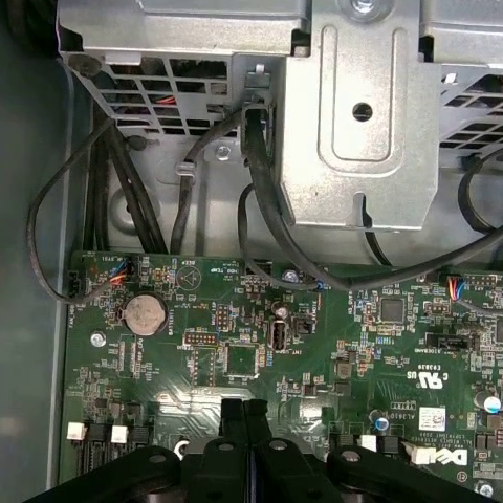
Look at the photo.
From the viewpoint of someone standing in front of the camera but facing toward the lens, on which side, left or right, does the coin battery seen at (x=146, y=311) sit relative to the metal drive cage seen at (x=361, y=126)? right
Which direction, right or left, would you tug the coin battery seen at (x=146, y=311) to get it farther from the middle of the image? left
